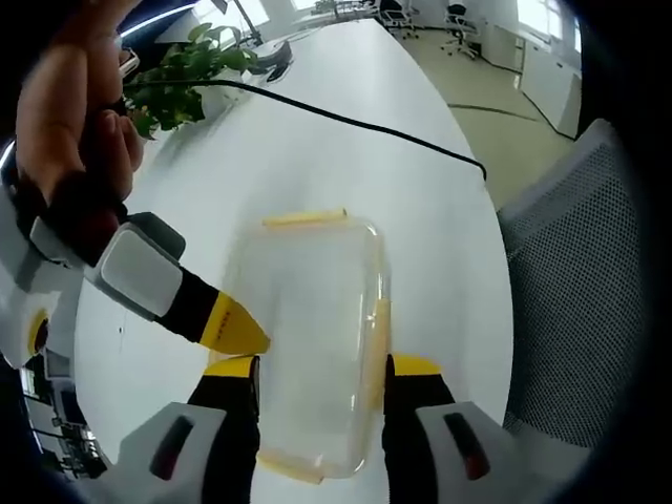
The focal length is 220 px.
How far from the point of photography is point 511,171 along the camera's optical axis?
0.98m

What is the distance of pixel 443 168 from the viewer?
21.9 centimetres

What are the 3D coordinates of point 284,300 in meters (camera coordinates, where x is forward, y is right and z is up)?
(0.216, -0.046, -0.047)

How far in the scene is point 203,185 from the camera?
0.35 metres

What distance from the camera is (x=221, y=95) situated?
1.374 feet

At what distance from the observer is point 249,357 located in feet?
0.32

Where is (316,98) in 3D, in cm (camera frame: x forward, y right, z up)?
(36.0, -2.6, 30.5)

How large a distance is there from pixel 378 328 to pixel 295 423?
0.12 meters

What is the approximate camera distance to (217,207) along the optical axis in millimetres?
311

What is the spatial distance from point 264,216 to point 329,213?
0.286 feet

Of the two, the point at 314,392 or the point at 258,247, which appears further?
the point at 258,247

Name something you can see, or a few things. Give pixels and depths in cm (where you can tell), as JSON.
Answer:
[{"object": "potted plant", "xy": [184, 75]}, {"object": "clear plastic container", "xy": [310, 315]}, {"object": "black cable", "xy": [368, 125]}, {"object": "table", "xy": [315, 147], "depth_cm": 29.3}, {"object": "grey mesh chair", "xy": [572, 273]}]

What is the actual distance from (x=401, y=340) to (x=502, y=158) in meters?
1.54

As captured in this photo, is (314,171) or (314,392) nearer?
(314,392)

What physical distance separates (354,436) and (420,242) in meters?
0.19

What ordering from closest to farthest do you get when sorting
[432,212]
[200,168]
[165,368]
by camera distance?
[432,212]
[165,368]
[200,168]

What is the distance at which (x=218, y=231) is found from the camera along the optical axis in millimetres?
287

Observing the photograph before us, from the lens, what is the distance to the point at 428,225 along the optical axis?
0.20 metres
